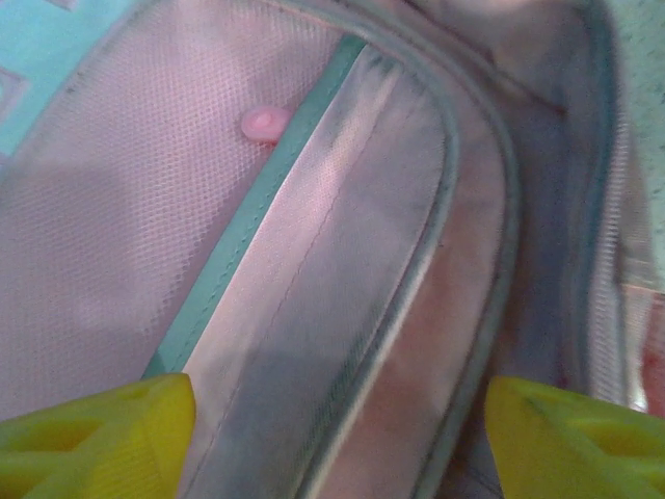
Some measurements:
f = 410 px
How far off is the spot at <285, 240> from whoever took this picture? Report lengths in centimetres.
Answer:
11.9 centimetres.
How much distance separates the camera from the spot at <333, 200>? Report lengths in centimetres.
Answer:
12.3 centimetres.
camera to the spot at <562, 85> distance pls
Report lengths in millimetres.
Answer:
124 millimetres.
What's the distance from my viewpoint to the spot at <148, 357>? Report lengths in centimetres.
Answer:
12.1 centimetres.
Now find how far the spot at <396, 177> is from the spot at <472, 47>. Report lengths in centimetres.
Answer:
6.0 centimetres.
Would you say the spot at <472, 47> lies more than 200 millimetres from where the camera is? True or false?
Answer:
False.
